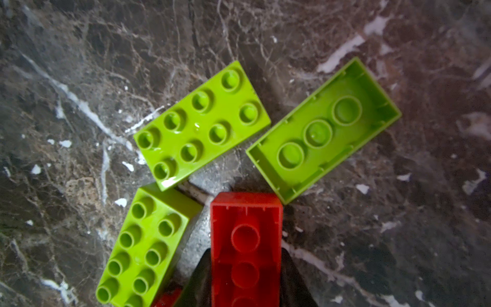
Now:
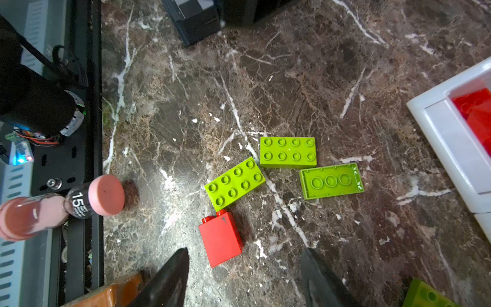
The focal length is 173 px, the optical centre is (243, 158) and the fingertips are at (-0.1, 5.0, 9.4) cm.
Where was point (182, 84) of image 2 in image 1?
out of view
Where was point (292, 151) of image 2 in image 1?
[206, 126]
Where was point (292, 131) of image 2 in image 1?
[199, 73]
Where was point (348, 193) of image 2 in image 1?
[368, 140]
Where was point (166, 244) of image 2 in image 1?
out of view
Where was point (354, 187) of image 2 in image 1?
[373, 115]
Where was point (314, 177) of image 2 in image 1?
[282, 147]
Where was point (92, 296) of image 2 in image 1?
out of view
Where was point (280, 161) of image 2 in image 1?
[193, 165]
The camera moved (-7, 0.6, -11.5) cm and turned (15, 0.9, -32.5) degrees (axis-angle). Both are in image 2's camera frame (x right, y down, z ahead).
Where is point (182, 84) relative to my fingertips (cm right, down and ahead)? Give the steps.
Same point in image 1: out of view, so can't triangulate
Depth ≈ 25.5 cm
Right of the camera ≈ -9.1 cm
Down from the camera ≈ -10.3 cm
From the fingertips = (right, down, depth) − fingertips = (-9.1, -10.3, 25.5) − (-0.1, 5.0, 9.4) = (-9.0, -15.3, 16.1) cm
Would closing now pinch that exact spot? no
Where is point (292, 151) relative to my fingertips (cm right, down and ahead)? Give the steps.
Same point in image 1: (206, 126)
Lens distortion: small
With the camera's turn undone = (206, 126) rotated by (-15, -0.9, 32.5) degrees = (214, 154)
Parallax in x = 214 − 292 = -78 px
Pixels from centre = 214 − 243 = -29 px
Depth = (focal length × move right − pixels from centre × move ahead) / parallax = (173 × (-7) − (-29) × (-11.5)) / (-78) = (-1211 − 333.5) / (-78) = -1544.5 / (-78) = 19.8 cm
Right of the camera = (x − centre x) × depth / focal length = (292 − 243) × 19.8 / 173 = 5.6 cm
Down from the camera = (y − centre y) × depth / focal length = (151 − 158) × 19.8 / 173 = -0.8 cm
From the fingertips = (right, down, depth) − fingertips = (5.6, -0.8, 19.8) − (-0.1, 5.0, 9.4) = (5.7, -5.8, 10.4) cm
Would closing now pinch that exact spot? no
